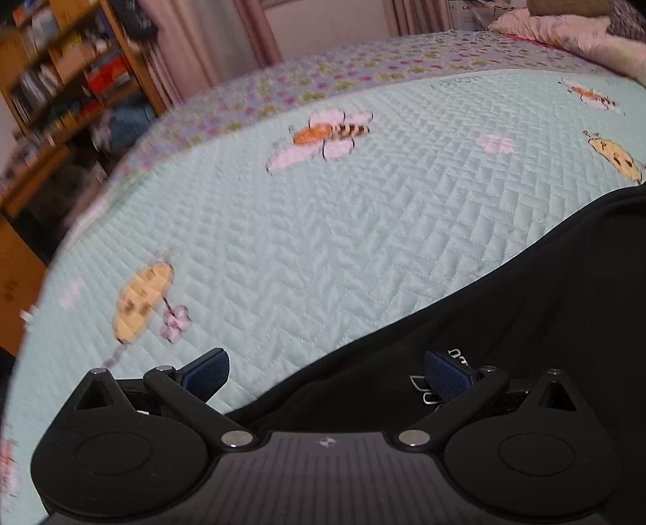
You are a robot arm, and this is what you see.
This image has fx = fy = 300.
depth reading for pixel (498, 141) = 0.319 metres
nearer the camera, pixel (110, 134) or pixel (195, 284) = pixel (195, 284)
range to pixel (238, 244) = 0.307 metres
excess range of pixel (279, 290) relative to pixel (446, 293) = 0.045 metres
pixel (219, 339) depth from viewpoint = 0.225 metres
